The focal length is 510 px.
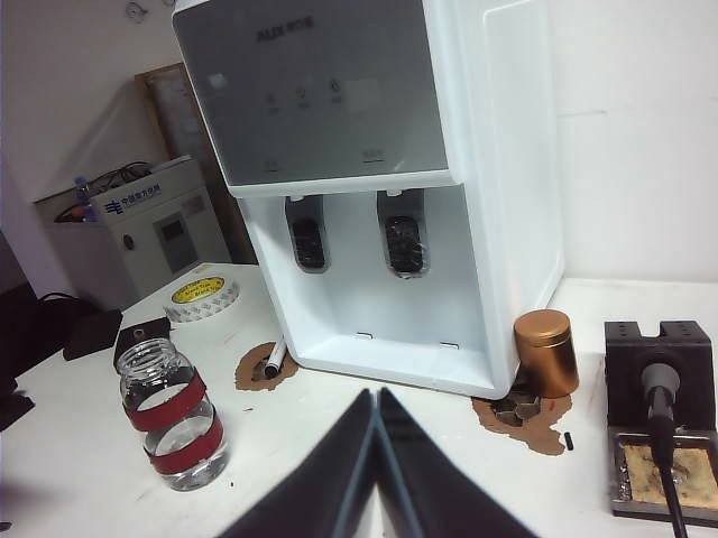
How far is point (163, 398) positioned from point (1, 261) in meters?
2.120

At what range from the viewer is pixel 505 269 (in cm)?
43.6

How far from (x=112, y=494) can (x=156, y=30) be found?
1.877 meters

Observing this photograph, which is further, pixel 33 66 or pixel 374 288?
pixel 33 66

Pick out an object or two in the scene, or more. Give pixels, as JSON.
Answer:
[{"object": "water bottle", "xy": [171, 417]}, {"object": "water dispenser", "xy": [494, 168]}]

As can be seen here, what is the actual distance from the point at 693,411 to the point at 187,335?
59.9 centimetres

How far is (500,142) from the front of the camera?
0.412 meters

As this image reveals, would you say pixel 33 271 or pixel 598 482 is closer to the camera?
pixel 598 482

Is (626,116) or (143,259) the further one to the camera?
(143,259)

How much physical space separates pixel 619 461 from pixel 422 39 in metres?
0.323

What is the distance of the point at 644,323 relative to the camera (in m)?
0.519

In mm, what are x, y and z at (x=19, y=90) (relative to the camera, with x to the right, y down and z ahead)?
(-1094, -562, 1615)

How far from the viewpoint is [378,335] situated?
0.565 metres

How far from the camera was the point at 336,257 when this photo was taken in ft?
1.749

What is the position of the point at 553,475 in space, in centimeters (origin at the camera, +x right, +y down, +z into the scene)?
(14.1, 15.6, 38.3)

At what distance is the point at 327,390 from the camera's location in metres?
0.542

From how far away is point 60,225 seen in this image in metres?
1.666

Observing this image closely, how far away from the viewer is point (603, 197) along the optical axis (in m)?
0.570
